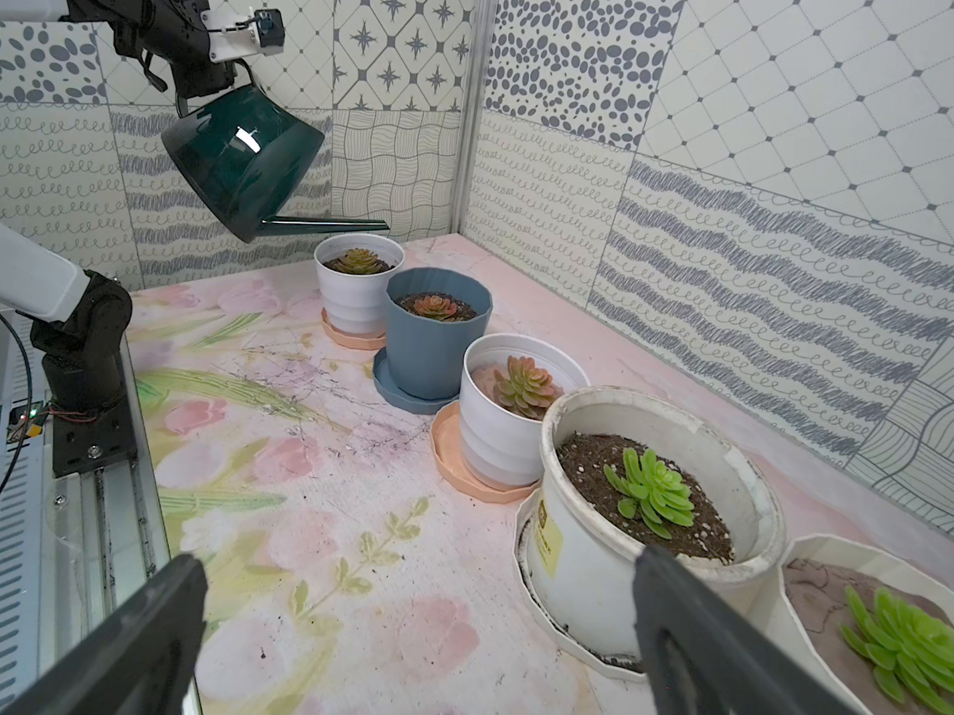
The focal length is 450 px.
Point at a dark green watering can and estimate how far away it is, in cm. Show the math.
Position in the image: (238, 152)
Opposite edges: (211, 211), (319, 131)
Apparent span = sqrt((319 - 211)**2 + (211 - 131)**2) = 134 px
Actual span ~ 16.9 cm
Depth = focal length * actual span / apparent span = 450 * 16.9 / 134 = 56.8 cm
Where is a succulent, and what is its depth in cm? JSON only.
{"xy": [910, 647], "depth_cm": 26.2}
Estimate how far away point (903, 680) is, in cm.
26.0
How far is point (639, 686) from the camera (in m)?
0.346
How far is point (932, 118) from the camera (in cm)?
46.6
